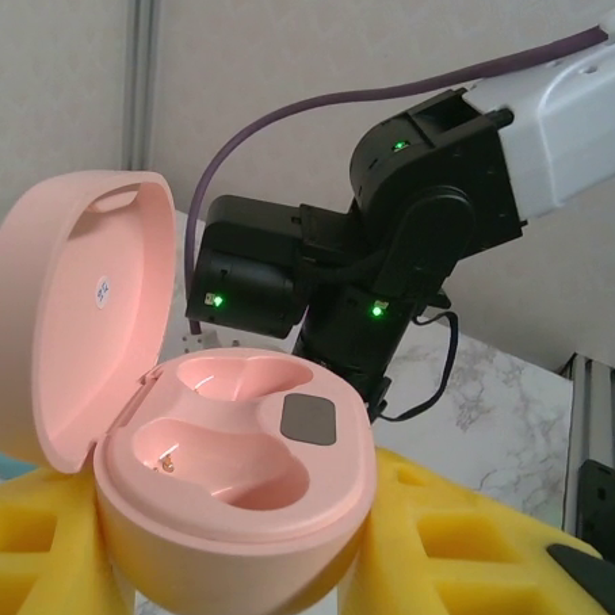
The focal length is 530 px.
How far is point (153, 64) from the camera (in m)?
0.836
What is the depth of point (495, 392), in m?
0.599
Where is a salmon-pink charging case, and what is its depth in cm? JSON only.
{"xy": [230, 455], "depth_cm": 8.2}
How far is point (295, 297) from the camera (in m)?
0.286
